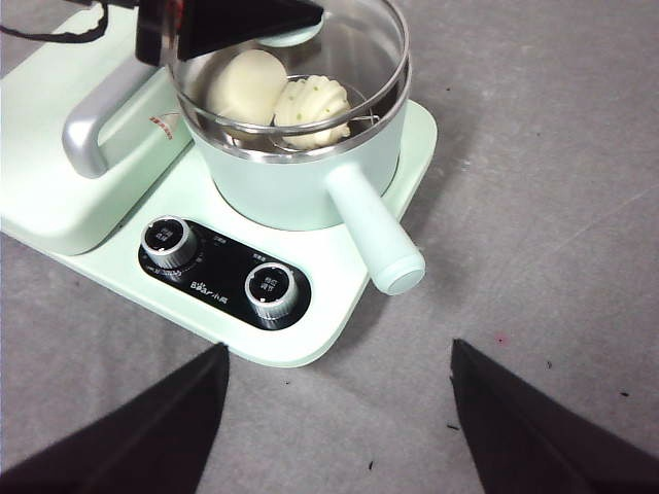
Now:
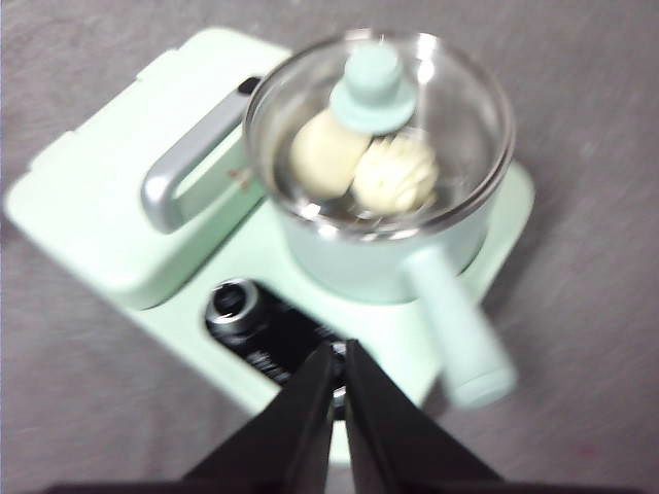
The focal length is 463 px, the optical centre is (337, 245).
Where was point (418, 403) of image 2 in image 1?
[349, 309]
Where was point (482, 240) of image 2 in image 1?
[396, 167]
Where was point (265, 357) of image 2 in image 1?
[201, 286]
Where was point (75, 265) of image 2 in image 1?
[2, 215]
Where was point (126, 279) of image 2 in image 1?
[56, 223]
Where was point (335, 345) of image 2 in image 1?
[269, 266]
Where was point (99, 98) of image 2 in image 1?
[10, 69]
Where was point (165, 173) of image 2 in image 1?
[87, 116]
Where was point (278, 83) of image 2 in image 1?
hidden
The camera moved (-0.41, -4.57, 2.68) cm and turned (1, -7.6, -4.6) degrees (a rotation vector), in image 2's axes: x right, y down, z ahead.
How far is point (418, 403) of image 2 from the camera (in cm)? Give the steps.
Match in image 1: (349, 309)
Lens distortion: small
With the camera's turn undone = (349, 309) rotated by (-1, 7.6, 4.6) degrees = (405, 321)
Shift in y = 321 - 403 = -82 px
Pixels from centre = 321 - 245 = 76 px
Depth = (focal length × move down - pixels from centre × move ahead) / shift = (463 × (-4.57) - 76 × 2.68) / (-82) = (-2115.91 - 203.68) / (-82) = -2319.59 / (-82) = 28.3 cm
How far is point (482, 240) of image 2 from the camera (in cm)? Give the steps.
Match in image 1: (396, 167)
Lens distortion: small
With the camera's turn undone = (396, 167) rotated by (-1, 7.6, 4.6) degrees = (466, 181)
Shift in y = 181 - 240 = -59 px
Pixels from centre = 181 - 245 = -64 px
Depth = (focal length × move down - pixels from centre × move ahead) / shift = (463 × (-4.57) - (-64) × 2.68) / (-59) = (-2115.91 - (-171.52)) / (-59) = -1944.39 / (-59) = 33.0 cm
